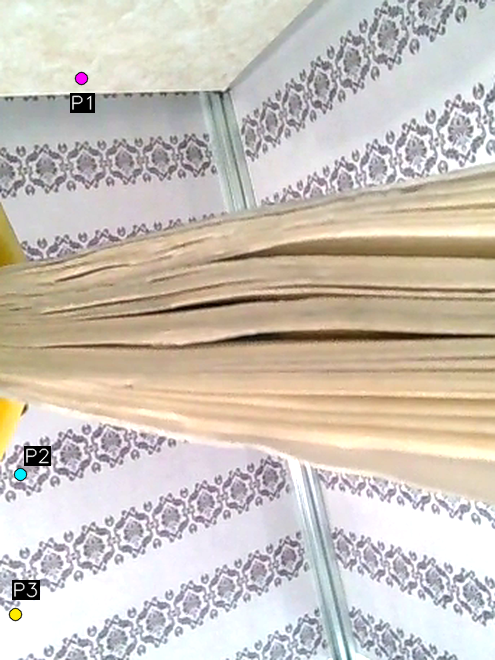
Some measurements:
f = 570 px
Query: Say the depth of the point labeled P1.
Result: 69.9 cm
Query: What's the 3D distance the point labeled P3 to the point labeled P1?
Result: 69.6 cm
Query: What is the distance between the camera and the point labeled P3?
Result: 71.7 cm
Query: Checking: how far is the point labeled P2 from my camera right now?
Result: 73.5 cm
